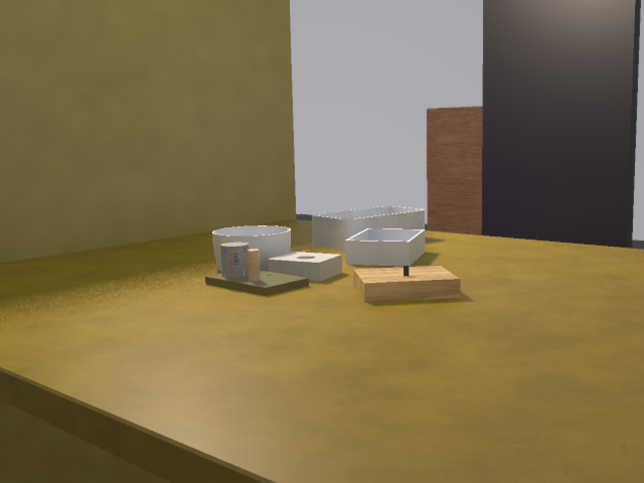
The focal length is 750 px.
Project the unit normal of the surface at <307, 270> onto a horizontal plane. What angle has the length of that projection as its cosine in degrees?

about 0 deg

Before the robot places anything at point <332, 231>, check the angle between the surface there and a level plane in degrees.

about 90 deg

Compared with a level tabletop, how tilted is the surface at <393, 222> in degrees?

about 90 deg

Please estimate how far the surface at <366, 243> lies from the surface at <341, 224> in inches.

about 5.5 in

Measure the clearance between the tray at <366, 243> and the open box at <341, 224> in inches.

about 0.5 in

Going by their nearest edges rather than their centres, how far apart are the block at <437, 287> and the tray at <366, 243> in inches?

about 4.5 in

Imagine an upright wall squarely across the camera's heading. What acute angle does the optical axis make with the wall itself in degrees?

about 82 deg

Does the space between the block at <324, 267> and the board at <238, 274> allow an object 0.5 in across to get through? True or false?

false

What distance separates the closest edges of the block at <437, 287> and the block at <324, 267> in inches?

about 2.1 in

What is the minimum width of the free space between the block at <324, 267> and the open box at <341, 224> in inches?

about 6.5 in

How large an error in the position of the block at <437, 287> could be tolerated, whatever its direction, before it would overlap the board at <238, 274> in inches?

about 2.2 in

